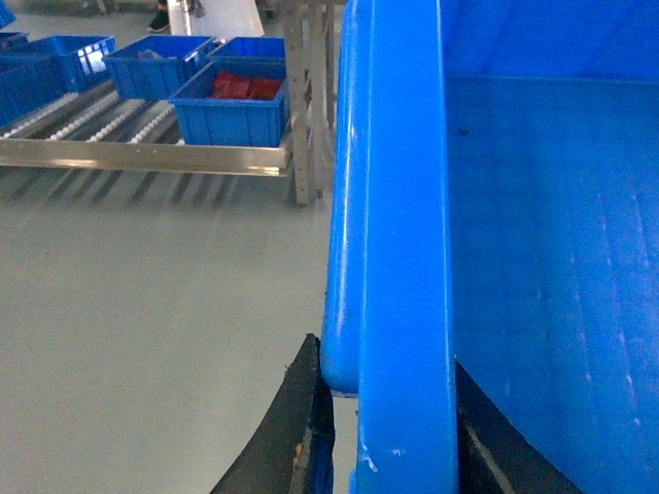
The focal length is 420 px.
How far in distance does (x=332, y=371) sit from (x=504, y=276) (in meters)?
0.188

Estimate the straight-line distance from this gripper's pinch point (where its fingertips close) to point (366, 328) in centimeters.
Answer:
3.3

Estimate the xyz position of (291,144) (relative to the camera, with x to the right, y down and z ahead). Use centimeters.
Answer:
(-16.1, -38.5, 141.3)

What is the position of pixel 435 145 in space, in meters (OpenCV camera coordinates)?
(0.018, -0.021, 0.077)

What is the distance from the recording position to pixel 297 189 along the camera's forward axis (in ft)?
5.082

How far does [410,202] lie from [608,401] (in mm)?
205

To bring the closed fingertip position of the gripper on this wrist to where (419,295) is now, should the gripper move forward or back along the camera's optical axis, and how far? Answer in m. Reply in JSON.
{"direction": "back", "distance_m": 0.030}

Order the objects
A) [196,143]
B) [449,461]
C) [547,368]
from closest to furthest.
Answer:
[449,461] → [547,368] → [196,143]

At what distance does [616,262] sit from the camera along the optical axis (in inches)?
9.35

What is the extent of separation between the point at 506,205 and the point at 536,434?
0.422 feet

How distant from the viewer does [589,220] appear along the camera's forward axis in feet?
0.808

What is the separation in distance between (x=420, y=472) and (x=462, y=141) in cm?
24.1

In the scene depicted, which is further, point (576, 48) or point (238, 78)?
point (238, 78)

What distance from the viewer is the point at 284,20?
112.0 centimetres

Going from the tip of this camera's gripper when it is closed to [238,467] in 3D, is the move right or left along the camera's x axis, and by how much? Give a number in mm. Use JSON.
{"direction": "left", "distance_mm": 24}

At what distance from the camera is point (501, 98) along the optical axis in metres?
0.275

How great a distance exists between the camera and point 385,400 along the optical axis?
0.213ft

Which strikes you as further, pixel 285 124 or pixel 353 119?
pixel 285 124

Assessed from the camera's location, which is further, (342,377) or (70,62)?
(70,62)

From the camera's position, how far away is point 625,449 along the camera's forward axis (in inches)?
8.17

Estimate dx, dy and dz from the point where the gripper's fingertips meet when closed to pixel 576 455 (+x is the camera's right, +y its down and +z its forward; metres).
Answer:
(0.108, 0.075, 0.103)

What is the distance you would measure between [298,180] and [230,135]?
0.297 m

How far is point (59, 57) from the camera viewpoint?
170.6 centimetres

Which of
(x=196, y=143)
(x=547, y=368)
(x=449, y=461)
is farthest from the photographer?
(x=196, y=143)

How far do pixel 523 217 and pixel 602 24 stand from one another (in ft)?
0.405

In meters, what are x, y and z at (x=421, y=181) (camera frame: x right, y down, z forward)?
(0.015, -0.014, 0.075)

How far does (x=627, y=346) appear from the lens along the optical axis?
0.726 feet
